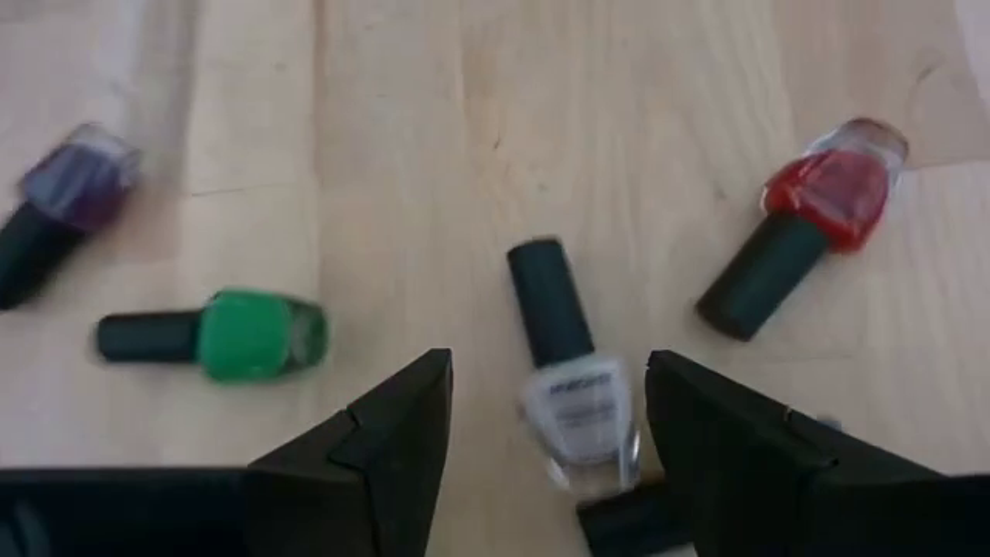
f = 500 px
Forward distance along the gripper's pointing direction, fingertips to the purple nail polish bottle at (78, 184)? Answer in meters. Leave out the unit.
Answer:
0.051
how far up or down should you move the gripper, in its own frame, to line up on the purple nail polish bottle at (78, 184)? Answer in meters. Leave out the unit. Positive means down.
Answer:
-0.031
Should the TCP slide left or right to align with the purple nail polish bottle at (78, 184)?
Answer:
left
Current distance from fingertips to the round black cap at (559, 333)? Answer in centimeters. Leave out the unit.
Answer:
1.1
